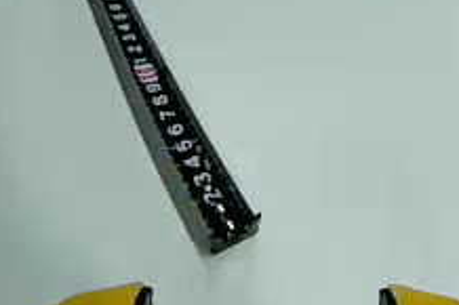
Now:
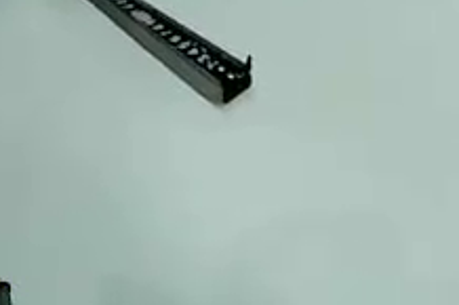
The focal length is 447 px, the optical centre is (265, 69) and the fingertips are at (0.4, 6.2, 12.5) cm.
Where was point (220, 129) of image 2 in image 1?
[195, 288]
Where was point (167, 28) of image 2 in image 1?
[171, 106]
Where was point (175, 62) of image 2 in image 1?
[165, 166]
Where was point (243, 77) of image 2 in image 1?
[246, 229]
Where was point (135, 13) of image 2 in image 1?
[139, 64]
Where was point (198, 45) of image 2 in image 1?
[203, 153]
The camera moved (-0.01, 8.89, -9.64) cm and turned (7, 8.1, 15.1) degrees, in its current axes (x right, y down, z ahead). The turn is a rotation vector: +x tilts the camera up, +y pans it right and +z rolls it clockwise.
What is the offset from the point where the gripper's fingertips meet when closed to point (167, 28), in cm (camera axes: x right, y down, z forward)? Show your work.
Match in image 1: (171, 106)
Lens distortion: small
Without the rotation = (171, 106) rotated by (-7, -8.1, -15.1) degrees = (122, 197)
Shift in y = 197 - 28 = 169 px
Pixels from centre = 197 - 69 = 128 px
Depth = (focal length * move down - pixels from centre * move ahead) / shift = (447 * 8.89 - 128 * (-9.64)) / 169 = (3973.83 - (-1233.92)) / 169 = 5207.75 / 169 = 30.8 cm
Right of the camera ≈ -6.9 cm
Down from the camera ≈ -2.9 cm
From the fingertips = (right, down, depth) - fingertips = (-6.9, -2.9, 30.8) - (0.4, 6.2, 12.5) = (-7.3, -9.1, 18.3) cm
Between the fingers? no
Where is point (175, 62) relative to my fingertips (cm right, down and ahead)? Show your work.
Match in image 1: (165, 166)
Lens distortion: small
Without the rotation = (165, 166) rotated by (-7, -8.1, -15.1) degrees = (130, 263)
Shift in y = 263 - 62 = 201 px
Pixels from centre = 263 - 69 = 194 px
Depth = (focal length * move down - pixels from centre * move ahead) / shift = (447 * 8.89 - 194 * (-9.64)) / 201 = (3973.83 - (-1870.16)) / 201 = 5843.99 / 201 = 29.1 cm
Right of the camera = (x - centre x) * depth / focal length = (175 - 265) * 29.1 / 447 = -5.9 cm
Down from the camera = (y - centre y) * depth / focal length = (62 - 69) * 29.1 / 447 = -0.5 cm
From the fingertips = (right, down, depth) - fingertips = (-5.9, -0.5, 29.1) - (0.4, 6.2, 12.5) = (-6.3, -6.7, 16.6) cm
Between the fingers? no
